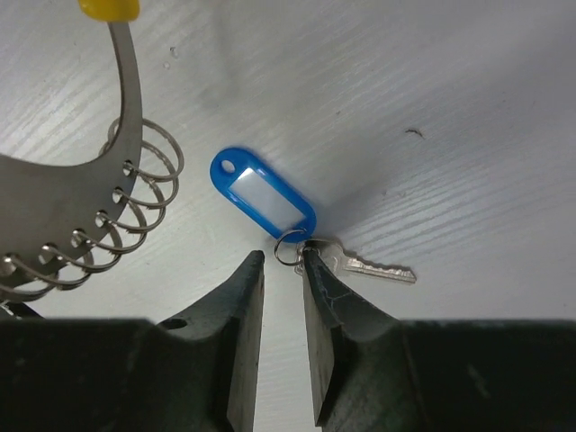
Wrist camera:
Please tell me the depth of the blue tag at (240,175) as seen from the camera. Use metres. 0.135 meters from the camera.
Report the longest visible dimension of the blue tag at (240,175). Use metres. 0.049 meters, roughly.
